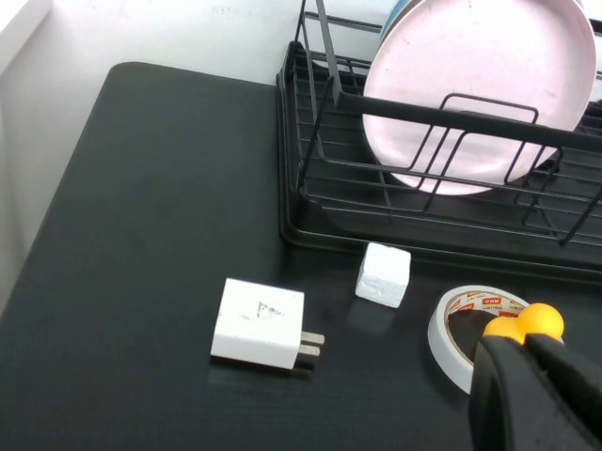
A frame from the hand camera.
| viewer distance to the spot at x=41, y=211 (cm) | 78 |
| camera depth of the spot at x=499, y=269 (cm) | 48 |
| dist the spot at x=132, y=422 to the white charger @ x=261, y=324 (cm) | 9 |
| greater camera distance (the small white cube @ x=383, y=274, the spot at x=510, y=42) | spot at x=510, y=42 |
